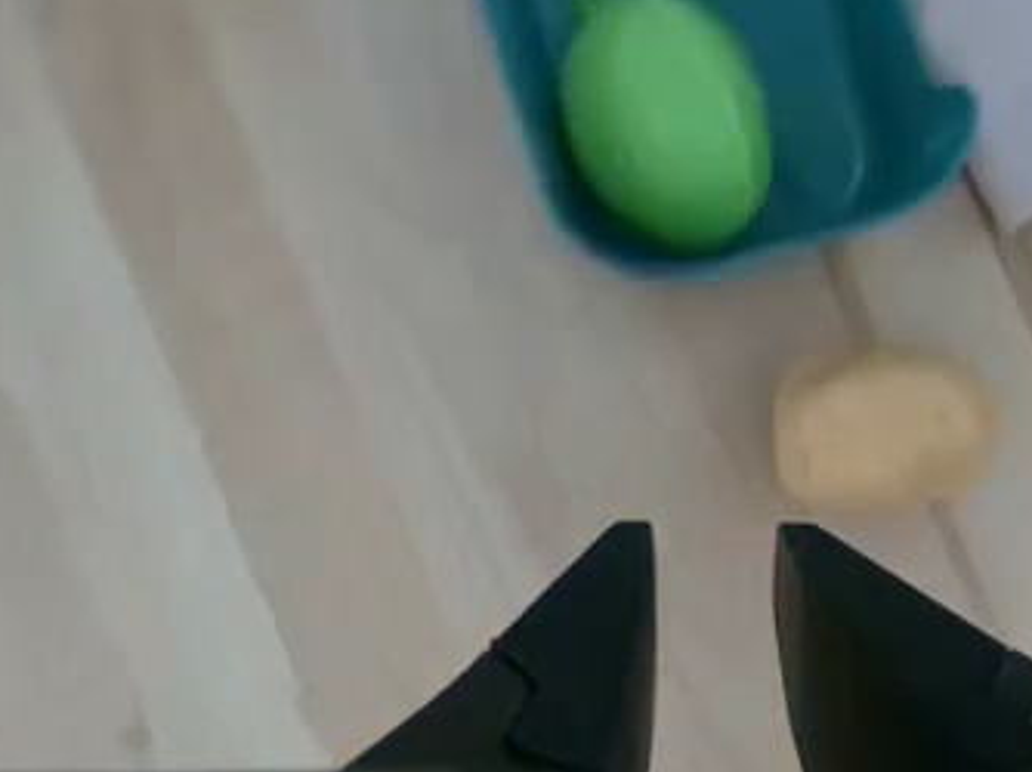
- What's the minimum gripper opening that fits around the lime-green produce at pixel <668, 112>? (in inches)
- Something like 2.6 in.
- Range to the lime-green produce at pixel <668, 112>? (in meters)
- Looks like 0.248 m.
